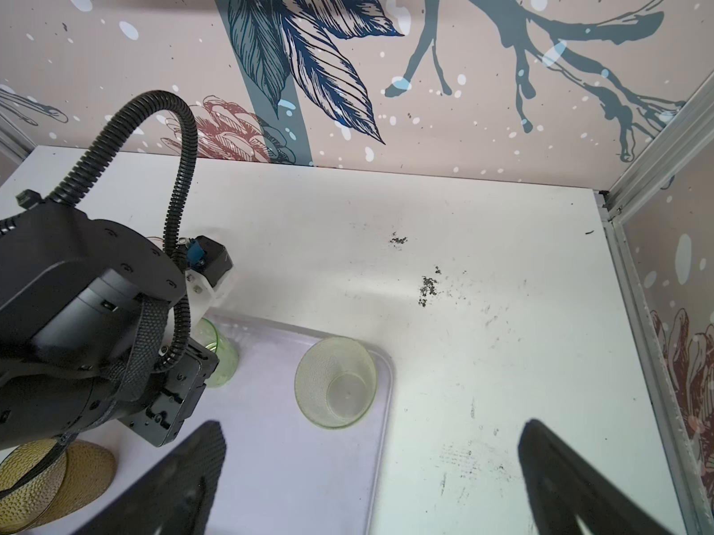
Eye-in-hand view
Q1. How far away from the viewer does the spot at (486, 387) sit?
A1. The distance between the lens and the spot at (486, 387) is 38 cm.

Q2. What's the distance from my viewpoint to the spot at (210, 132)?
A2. Relative to the camera, the spot at (210, 132) sits at a depth of 58 cm.

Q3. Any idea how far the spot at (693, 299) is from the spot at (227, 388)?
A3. The distance from the spot at (693, 299) to the spot at (227, 388) is 63 cm.

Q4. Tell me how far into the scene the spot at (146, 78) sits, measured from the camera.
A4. The spot at (146, 78) is at a depth of 52 cm.

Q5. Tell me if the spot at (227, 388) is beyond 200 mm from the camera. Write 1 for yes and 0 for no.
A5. 1

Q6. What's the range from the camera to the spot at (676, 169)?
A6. In this image, the depth of the spot at (676, 169) is roughly 42 cm.

